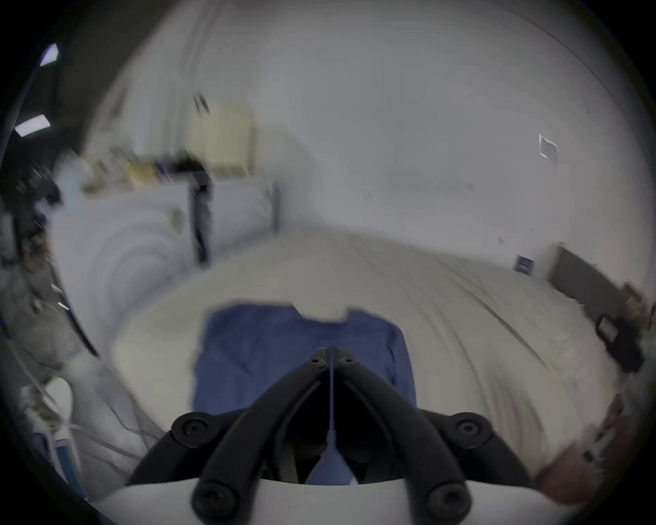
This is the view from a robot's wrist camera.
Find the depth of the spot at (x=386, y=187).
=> about 110.3 centimeters
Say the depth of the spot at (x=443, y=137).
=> about 87.5 centimeters
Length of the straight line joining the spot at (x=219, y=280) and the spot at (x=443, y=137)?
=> about 135.4 centimeters
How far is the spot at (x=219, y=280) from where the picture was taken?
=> about 54.7 centimeters
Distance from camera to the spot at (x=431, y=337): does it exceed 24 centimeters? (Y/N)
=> Y
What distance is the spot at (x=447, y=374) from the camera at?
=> about 31.8 centimeters
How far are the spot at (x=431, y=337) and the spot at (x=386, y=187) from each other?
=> about 94.6 centimeters
